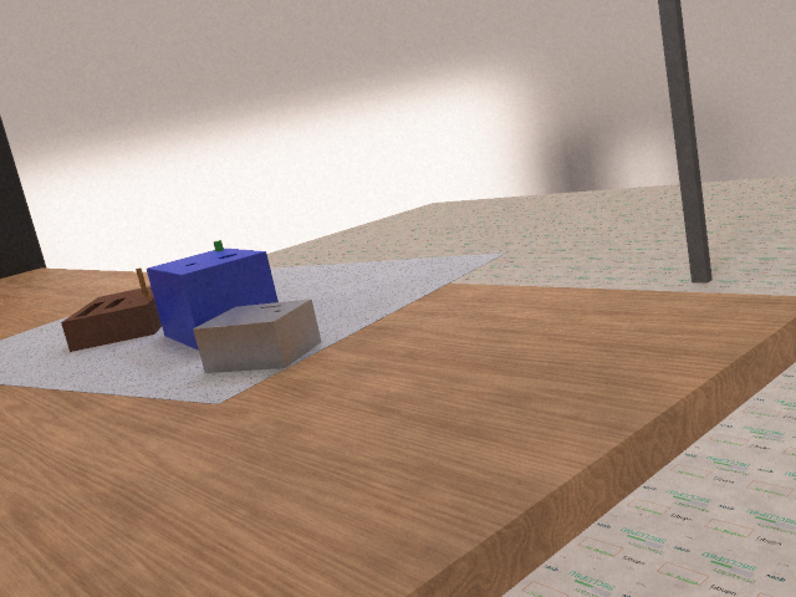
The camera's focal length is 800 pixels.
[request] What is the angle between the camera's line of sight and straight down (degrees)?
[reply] 77°
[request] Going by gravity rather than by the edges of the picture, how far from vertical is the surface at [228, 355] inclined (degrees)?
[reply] 0°
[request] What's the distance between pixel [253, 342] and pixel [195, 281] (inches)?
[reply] 5 in
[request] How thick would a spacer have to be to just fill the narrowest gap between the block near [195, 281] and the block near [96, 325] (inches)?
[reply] 1 in
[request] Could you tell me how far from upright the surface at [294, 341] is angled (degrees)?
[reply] 0°
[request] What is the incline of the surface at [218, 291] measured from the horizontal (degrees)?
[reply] 90°
